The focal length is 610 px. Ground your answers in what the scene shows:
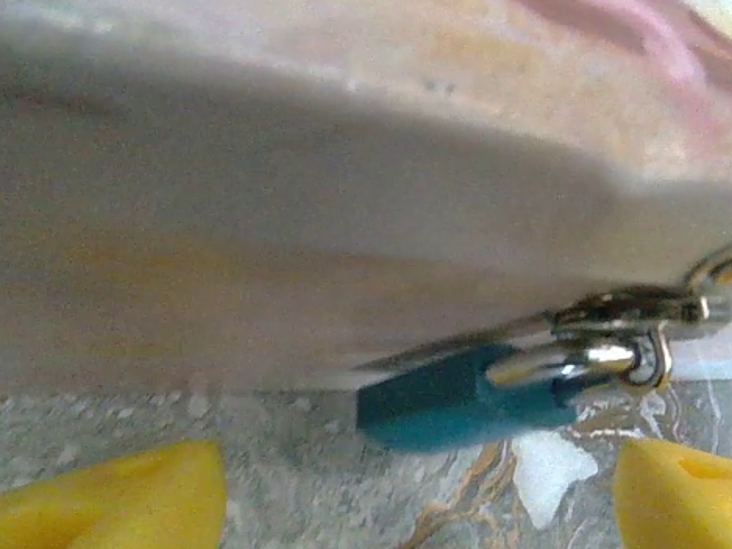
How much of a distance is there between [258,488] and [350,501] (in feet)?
0.055

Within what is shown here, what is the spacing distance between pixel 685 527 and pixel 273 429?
68mm

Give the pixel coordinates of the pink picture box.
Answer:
(372,56)

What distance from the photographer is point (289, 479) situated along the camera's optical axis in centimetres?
10.9

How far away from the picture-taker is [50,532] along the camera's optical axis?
3.01 inches

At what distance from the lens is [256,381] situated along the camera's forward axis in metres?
0.101

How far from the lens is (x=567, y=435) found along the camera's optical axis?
0.133 meters

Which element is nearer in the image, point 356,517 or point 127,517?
point 127,517

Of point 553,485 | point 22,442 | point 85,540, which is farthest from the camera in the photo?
point 553,485

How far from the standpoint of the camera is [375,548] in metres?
0.110

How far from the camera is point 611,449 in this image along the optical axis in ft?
0.445

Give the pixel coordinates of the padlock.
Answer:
(473, 400)

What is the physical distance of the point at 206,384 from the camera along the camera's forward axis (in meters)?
0.101

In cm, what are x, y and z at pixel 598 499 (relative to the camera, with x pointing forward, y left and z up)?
(12.9, -5.0, -4.8)

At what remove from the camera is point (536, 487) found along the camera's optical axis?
12.5 centimetres

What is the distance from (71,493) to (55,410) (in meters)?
0.028

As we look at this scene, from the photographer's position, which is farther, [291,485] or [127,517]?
[291,485]

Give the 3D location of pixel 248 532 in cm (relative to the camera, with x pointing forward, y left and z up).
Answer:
(10.4, 1.9, -4.2)

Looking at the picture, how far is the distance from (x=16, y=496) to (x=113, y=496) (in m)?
0.011
